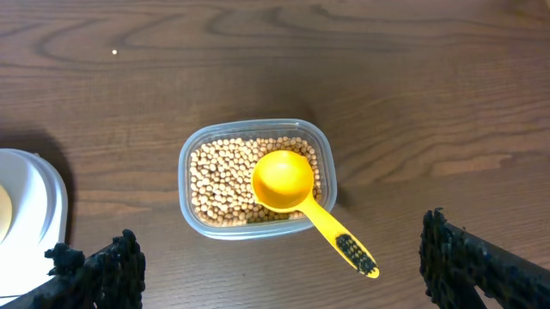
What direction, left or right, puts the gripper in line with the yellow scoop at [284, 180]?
My answer: right.
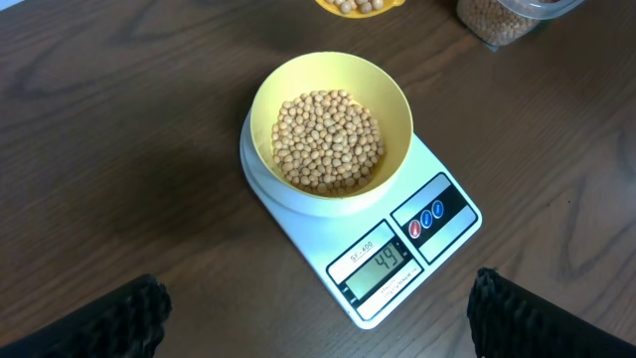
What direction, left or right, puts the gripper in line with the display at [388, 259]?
My answer: right.
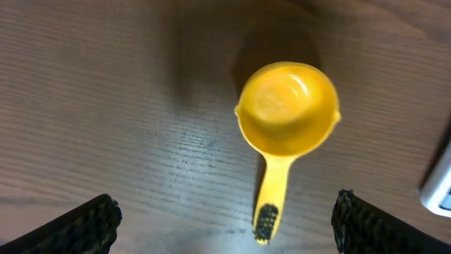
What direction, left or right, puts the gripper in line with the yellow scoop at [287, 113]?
My answer: right.
